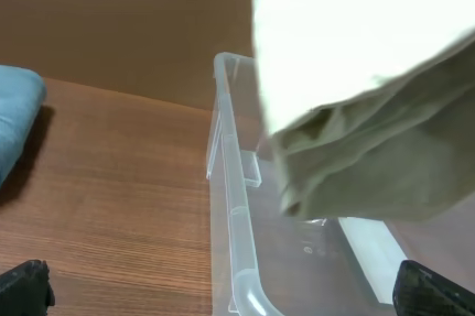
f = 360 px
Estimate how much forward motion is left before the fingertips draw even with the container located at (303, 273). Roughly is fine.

0.19 m

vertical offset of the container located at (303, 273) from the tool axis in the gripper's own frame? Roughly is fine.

down by 0.18 m

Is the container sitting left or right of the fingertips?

right

